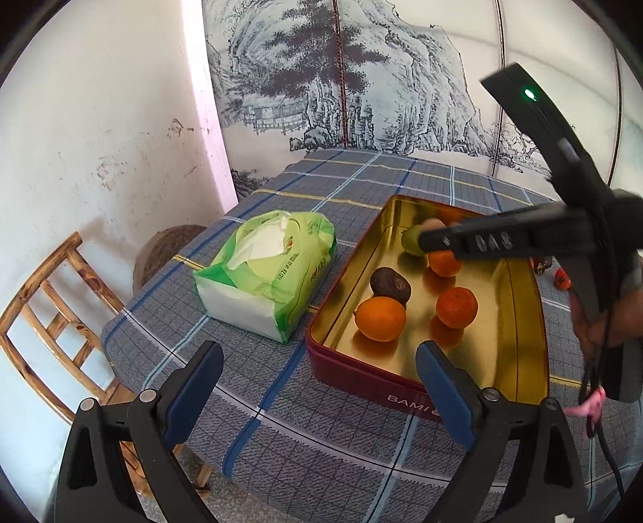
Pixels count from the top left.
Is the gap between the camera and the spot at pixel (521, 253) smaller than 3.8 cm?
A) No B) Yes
A
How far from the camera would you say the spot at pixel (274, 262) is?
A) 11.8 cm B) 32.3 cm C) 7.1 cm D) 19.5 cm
D
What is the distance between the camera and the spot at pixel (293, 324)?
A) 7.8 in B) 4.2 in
A
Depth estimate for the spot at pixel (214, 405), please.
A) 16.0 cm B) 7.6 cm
A
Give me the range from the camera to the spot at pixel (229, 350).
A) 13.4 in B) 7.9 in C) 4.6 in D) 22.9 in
B
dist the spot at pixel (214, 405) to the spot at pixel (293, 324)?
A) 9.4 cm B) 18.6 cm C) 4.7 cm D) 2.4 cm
A
